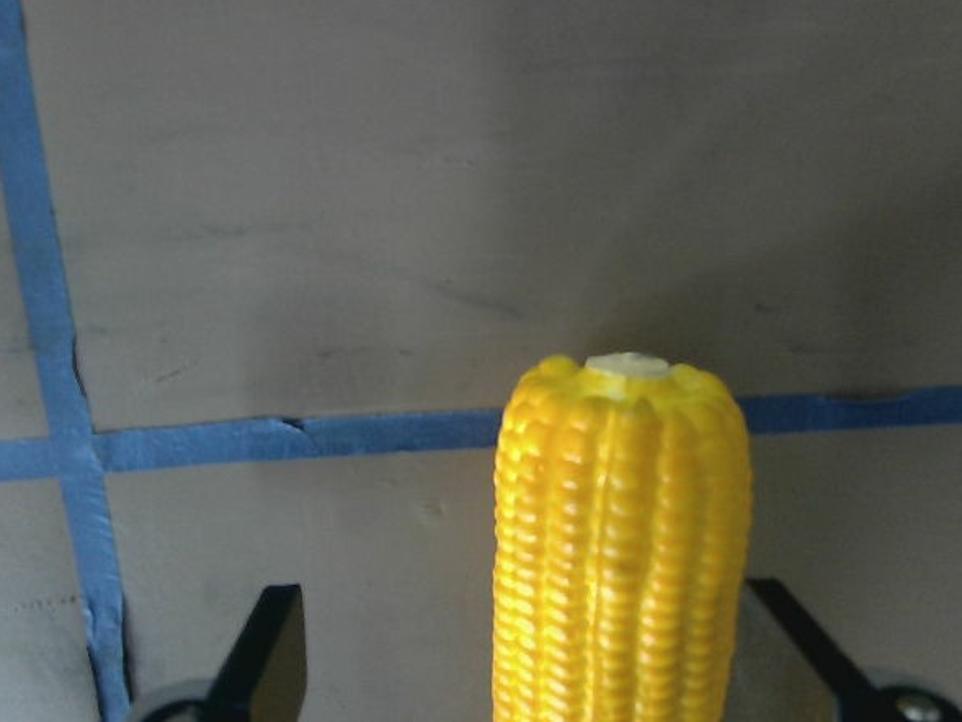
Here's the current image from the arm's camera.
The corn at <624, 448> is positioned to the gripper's right.
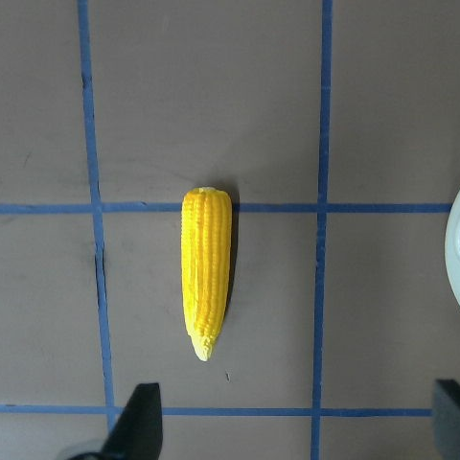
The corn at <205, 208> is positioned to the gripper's left.
